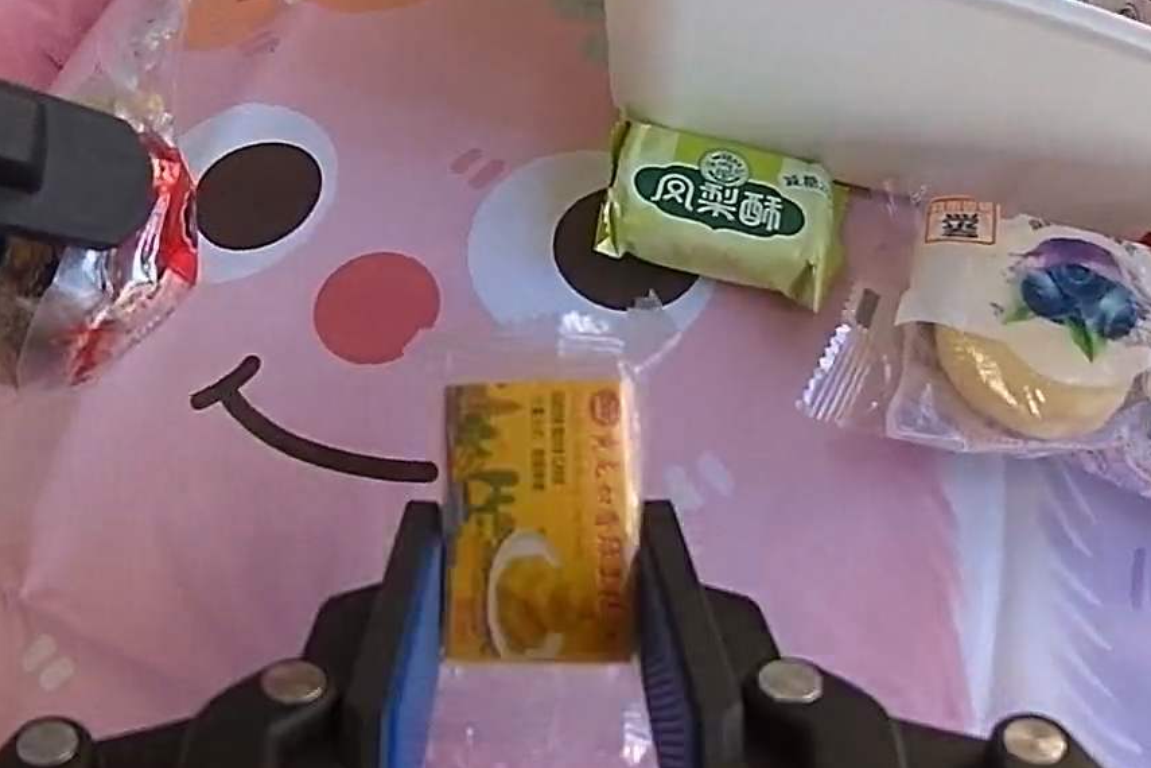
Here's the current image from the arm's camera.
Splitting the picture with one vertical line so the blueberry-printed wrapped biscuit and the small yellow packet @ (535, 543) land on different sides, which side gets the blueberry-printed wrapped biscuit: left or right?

right

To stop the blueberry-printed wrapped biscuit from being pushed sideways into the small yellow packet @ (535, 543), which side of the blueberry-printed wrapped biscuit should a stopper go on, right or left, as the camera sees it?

left

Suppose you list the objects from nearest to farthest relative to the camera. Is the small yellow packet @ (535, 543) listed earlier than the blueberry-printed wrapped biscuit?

yes

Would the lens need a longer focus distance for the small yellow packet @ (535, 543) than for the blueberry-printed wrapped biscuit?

no

